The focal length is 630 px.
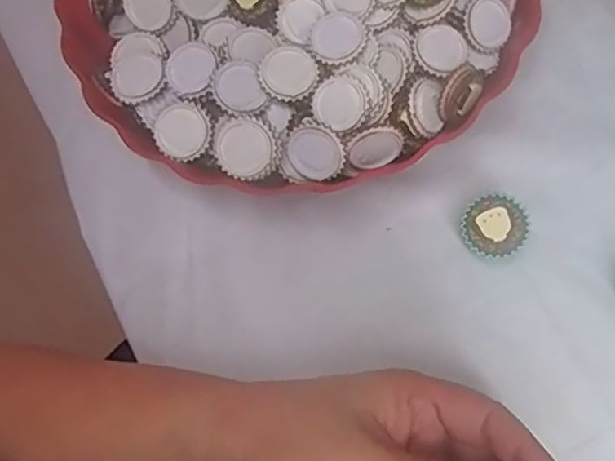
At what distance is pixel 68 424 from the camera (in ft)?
0.963

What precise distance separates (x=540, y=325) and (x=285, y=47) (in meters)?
0.182

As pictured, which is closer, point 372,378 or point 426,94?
point 372,378

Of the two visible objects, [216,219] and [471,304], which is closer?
[471,304]

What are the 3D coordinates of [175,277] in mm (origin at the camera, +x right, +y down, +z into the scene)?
(-66, 23, 335)

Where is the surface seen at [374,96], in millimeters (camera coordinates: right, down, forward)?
(32, -63, 289)

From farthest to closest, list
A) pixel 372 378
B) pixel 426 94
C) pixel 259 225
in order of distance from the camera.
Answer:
pixel 259 225
pixel 426 94
pixel 372 378

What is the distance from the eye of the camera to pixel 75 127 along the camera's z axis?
371 mm

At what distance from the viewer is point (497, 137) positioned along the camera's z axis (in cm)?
31.7

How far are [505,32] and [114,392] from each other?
258mm

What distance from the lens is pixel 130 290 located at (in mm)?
344

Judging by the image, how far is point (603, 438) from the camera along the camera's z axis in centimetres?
27.6

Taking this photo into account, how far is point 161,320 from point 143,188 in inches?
2.78

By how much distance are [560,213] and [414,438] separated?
0.134 m

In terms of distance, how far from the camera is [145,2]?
1.062 feet

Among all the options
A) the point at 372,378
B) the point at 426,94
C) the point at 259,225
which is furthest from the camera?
the point at 259,225

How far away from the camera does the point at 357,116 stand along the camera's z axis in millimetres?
288

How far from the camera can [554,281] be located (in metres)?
0.298

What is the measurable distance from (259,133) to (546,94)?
0.155 meters

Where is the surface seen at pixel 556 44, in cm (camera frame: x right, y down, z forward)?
(13.8, -10.3, 32.7)

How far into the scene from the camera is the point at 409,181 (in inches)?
12.68

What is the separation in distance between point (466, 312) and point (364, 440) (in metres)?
0.089

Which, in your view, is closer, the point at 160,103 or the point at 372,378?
the point at 372,378
